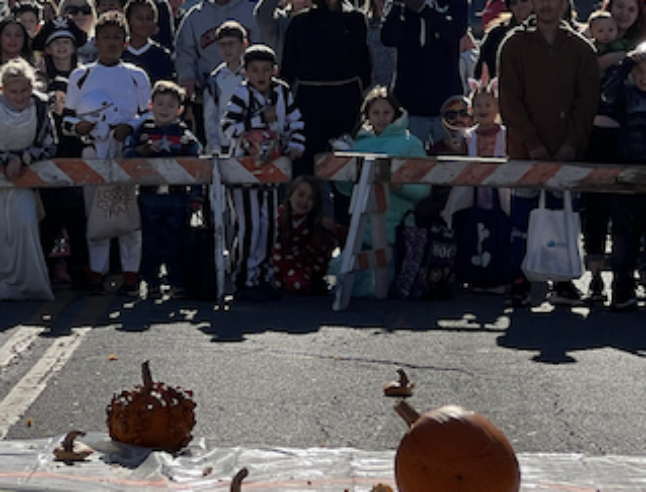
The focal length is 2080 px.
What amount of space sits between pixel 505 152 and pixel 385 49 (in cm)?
211

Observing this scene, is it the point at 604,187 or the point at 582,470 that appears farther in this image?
the point at 604,187

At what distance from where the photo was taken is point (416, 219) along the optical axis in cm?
1536

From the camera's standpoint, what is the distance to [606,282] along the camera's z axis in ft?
55.5

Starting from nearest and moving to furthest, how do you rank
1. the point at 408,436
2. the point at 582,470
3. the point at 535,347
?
the point at 408,436 → the point at 582,470 → the point at 535,347

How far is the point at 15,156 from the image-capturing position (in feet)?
50.5

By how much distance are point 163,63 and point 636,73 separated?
429 cm

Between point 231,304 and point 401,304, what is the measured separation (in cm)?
122

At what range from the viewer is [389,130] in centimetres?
1584

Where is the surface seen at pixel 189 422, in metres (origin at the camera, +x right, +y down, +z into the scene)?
(-0.60, 0.80, 9.36)

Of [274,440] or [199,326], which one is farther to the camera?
[199,326]

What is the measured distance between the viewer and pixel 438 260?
15.2m

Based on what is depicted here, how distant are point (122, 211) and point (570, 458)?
7.03 m

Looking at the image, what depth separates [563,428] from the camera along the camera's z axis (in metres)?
10.0

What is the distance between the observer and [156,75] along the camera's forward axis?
17.2 meters

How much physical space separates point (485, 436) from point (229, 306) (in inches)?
331

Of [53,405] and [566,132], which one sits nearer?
[53,405]

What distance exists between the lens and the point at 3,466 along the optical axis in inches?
347

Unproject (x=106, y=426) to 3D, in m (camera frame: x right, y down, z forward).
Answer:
(-1.04, 0.87, 9.95)

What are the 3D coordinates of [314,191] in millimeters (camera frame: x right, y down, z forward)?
(-61, -409, 15611)

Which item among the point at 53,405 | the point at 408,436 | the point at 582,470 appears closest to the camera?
the point at 408,436

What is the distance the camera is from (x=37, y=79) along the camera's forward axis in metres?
16.1

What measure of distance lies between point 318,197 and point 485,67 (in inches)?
114
